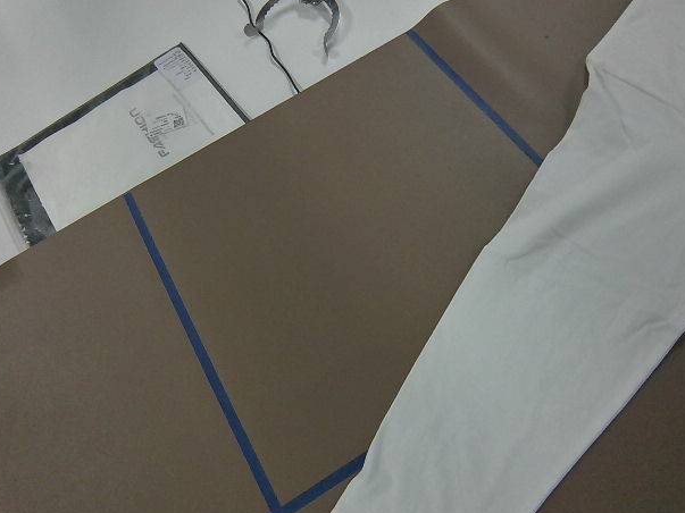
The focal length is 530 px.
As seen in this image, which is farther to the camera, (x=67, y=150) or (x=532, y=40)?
(x=67, y=150)

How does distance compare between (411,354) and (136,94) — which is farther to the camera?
(136,94)

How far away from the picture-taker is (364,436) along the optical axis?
0.475 metres

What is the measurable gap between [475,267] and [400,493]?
0.725 ft

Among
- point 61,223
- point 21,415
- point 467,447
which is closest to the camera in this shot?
point 467,447

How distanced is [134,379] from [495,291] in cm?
36.9

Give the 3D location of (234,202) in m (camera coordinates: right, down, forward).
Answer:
(-0.123, -0.061, 0.602)

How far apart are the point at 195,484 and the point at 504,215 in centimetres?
39.6

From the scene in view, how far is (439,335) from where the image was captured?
1.648ft

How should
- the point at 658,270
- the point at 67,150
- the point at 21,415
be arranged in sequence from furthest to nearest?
the point at 67,150 > the point at 21,415 > the point at 658,270

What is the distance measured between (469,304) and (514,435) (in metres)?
0.123

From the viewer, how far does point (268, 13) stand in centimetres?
87.0

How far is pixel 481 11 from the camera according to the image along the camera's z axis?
2.169ft

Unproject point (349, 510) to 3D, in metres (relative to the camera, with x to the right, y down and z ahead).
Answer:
(0.006, 0.218, 0.453)

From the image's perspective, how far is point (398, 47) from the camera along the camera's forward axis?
659 mm

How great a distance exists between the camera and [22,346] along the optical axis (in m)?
0.568

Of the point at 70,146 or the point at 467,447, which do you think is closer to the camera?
the point at 467,447

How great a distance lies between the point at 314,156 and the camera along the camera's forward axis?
611mm

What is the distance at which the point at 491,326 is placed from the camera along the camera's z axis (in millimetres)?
497

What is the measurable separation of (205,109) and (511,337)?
0.561 metres

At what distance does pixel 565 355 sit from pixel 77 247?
1.744 feet

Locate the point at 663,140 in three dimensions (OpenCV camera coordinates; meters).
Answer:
(0.335, -0.121, 0.547)

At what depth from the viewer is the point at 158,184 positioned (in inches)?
24.75
